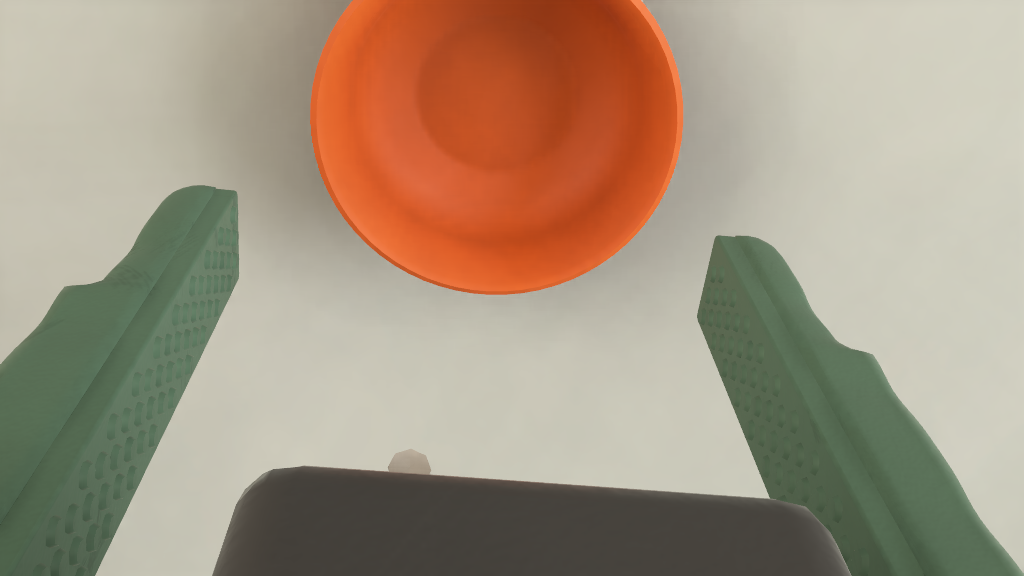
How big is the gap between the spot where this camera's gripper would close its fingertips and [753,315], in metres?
0.05

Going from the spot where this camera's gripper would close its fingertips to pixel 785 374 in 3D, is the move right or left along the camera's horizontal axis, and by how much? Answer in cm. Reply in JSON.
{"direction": "right", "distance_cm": 4.3}

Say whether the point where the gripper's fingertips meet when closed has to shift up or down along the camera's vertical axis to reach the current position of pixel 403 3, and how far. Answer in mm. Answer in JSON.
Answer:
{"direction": "up", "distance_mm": 57}

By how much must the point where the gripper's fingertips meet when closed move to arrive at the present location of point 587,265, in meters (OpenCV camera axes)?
(0.024, 0.000, 0.055)

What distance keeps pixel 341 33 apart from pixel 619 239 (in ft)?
0.25

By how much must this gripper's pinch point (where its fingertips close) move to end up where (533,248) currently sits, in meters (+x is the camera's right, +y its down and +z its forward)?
(0.011, -0.004, 0.065)

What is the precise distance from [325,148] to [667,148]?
0.07 metres

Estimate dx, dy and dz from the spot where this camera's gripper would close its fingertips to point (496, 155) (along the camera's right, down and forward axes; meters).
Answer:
(0.002, -0.027, 0.070)

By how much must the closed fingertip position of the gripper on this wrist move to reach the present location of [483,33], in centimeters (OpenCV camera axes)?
(0.0, -5.3, 5.6)

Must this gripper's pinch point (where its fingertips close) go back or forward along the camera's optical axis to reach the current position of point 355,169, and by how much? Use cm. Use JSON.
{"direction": "forward", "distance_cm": 5.2}

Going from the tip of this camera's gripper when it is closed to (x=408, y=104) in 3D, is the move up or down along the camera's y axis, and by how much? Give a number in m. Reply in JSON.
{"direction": "up", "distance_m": 0.038}

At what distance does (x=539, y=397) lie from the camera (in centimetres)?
28.0

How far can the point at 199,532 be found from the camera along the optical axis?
0.30 meters

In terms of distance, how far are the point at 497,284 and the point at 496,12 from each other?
0.06m

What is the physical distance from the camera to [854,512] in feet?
0.34

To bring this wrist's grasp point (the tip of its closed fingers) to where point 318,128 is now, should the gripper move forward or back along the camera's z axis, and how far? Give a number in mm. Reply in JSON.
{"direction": "forward", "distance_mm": 38}

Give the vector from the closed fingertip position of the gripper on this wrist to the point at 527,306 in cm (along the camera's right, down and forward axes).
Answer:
(1.0, 1.1, 9.8)

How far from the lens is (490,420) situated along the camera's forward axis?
28.4 cm

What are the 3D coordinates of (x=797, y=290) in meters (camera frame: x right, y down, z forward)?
(0.045, 0.000, 0.151)

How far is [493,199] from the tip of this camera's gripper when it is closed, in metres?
0.07
